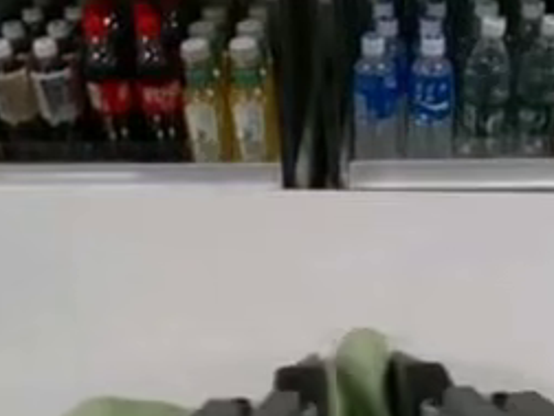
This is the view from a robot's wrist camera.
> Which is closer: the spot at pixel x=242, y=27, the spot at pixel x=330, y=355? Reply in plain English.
In the depth comparison of the spot at pixel x=242, y=27 and the spot at pixel x=330, y=355, the closer one is the spot at pixel x=330, y=355.
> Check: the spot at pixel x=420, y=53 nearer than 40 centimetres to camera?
No.
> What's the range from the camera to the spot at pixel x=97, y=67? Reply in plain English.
Looking through the camera, the spot at pixel x=97, y=67 is about 108.6 centimetres away.
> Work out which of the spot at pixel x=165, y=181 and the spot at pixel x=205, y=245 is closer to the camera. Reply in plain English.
Comparing the spot at pixel x=165, y=181 and the spot at pixel x=205, y=245, the smaller distance from the camera belongs to the spot at pixel x=205, y=245.
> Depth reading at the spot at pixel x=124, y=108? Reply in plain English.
Looking through the camera, the spot at pixel x=124, y=108 is about 111.6 centimetres away.
